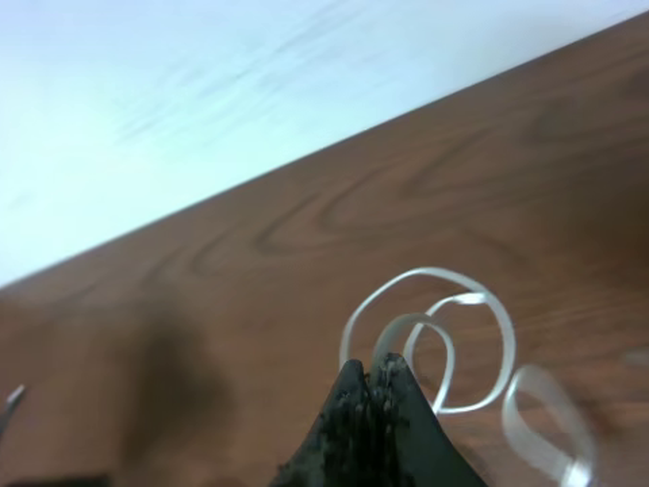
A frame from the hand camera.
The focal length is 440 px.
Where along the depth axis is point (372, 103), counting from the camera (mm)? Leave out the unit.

494

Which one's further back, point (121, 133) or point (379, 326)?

point (121, 133)

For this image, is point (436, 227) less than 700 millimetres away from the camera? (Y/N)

Y.

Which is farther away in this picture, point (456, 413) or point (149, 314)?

point (149, 314)

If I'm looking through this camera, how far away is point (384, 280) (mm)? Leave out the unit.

428

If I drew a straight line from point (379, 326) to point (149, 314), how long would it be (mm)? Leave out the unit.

355

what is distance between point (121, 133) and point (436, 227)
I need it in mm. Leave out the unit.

391

